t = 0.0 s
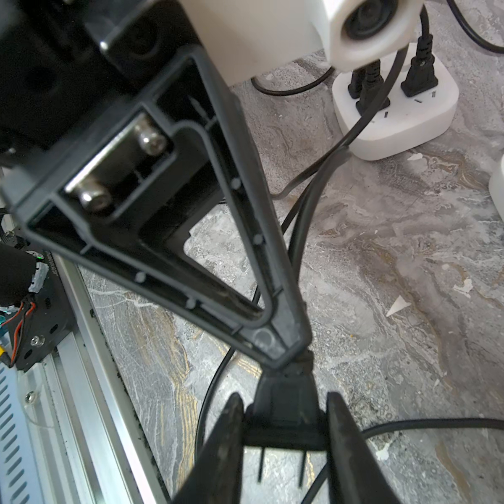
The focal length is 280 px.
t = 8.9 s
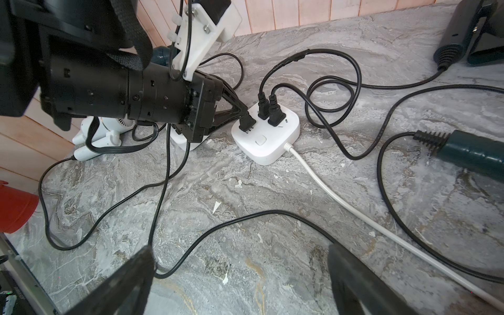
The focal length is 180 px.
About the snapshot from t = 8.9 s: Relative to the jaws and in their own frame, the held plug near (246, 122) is 5 mm right, 5 mm up and 218 mm forward.
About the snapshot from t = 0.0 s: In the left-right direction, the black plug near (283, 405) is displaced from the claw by 2 mm left.
